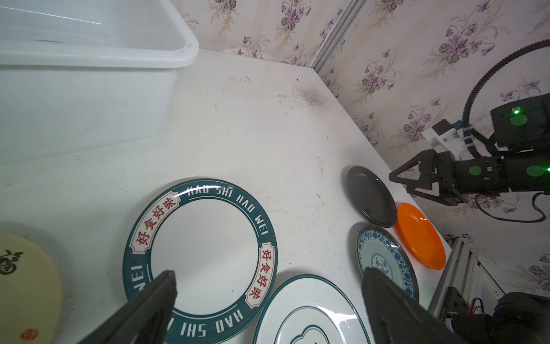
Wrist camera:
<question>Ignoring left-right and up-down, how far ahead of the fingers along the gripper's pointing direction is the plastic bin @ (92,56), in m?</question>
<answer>0.108 m</answer>
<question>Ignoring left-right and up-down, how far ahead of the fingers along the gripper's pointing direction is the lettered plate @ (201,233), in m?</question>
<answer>0.128 m</answer>
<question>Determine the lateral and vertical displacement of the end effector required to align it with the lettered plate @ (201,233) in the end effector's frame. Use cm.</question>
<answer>9.2 cm to the left, 9.6 cm down</answer>
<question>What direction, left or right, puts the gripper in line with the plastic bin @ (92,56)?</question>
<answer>left</answer>
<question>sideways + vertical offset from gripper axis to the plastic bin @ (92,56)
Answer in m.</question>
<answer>0.139 m to the left, 0.094 m up</answer>
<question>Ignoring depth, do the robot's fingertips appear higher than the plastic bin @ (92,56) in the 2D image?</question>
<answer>no</answer>
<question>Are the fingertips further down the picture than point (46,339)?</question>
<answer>no</answer>
